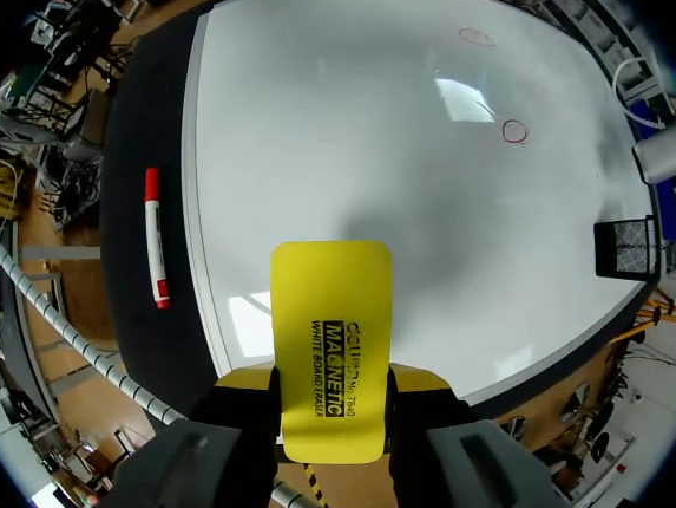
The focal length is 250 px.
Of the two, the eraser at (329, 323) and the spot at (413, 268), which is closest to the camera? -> the eraser at (329, 323)
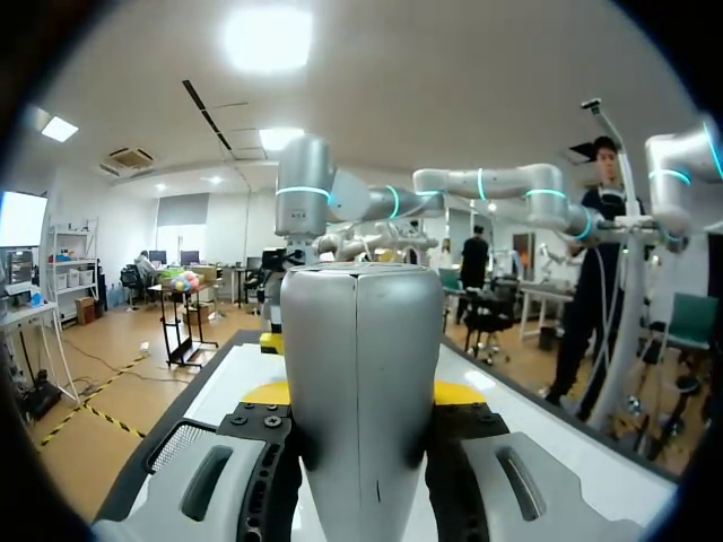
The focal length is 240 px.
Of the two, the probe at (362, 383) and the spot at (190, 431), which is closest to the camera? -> the probe at (362, 383)
